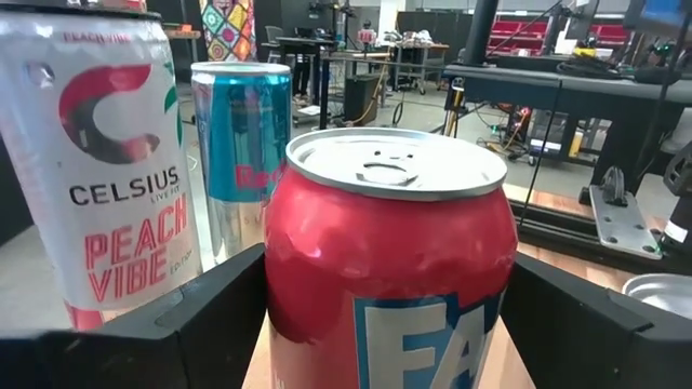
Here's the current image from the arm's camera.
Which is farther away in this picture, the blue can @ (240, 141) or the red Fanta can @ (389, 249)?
Looks like the blue can.

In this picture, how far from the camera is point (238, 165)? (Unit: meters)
About 0.184 meters from the camera.

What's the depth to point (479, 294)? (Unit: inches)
It's roughly 2.9 inches from the lens.

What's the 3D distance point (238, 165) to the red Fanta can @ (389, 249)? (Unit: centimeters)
About 13.8 centimeters apart.

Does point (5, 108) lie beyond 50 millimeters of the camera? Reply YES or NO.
YES

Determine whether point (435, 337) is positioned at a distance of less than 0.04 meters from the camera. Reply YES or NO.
NO

